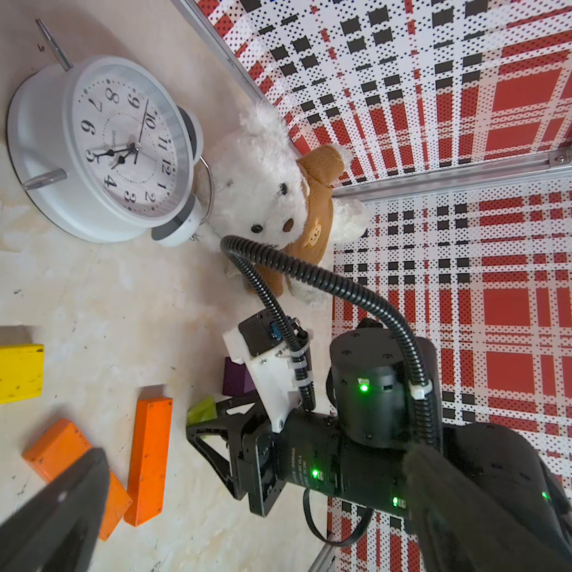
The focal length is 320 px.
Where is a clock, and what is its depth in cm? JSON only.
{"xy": [104, 141], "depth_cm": 20.2}
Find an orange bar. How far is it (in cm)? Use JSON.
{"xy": [154, 410], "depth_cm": 27.2}
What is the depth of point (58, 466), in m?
0.204
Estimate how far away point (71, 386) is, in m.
0.225
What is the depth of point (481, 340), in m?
0.630
